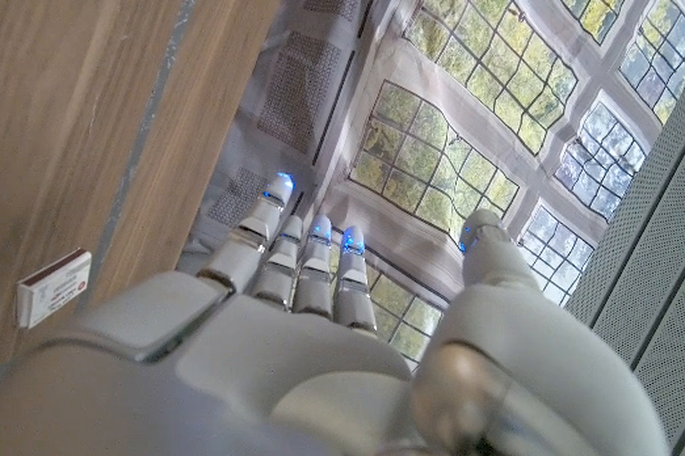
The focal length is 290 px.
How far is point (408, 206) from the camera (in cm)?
52.0
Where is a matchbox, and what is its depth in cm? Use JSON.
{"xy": [53, 287], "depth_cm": 22.0}
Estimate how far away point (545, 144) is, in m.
0.592
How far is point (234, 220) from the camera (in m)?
0.553
